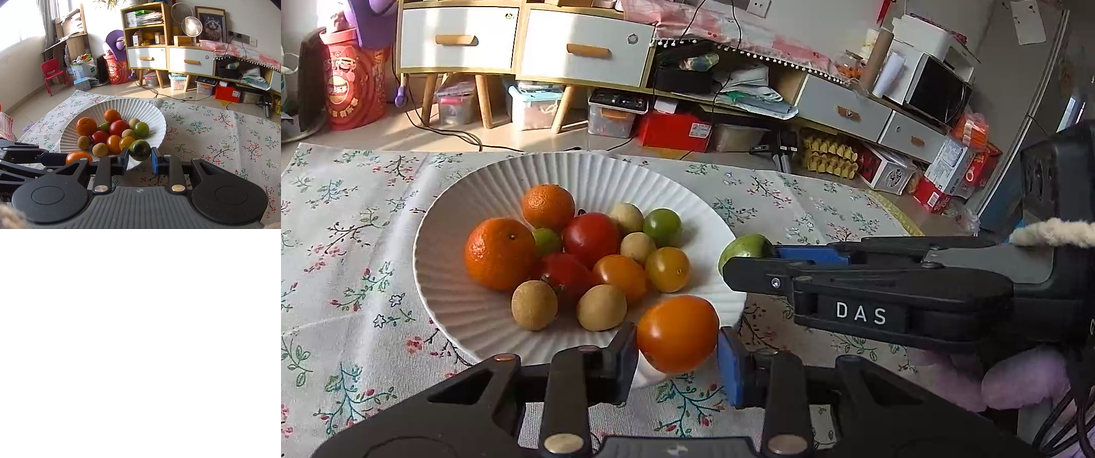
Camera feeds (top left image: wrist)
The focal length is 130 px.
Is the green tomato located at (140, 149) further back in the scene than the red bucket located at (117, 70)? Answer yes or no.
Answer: no
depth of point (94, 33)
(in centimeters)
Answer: I'd say 138.2 centimeters.
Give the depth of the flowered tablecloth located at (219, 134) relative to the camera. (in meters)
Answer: Around 0.237 meters.
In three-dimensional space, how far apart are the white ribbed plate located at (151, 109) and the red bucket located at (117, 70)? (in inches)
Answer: Around 46.3 inches, point to point.
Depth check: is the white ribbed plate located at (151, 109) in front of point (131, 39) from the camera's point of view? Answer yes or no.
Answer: yes
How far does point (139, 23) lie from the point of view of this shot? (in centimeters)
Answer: It's roughly 87.1 centimeters from the lens.
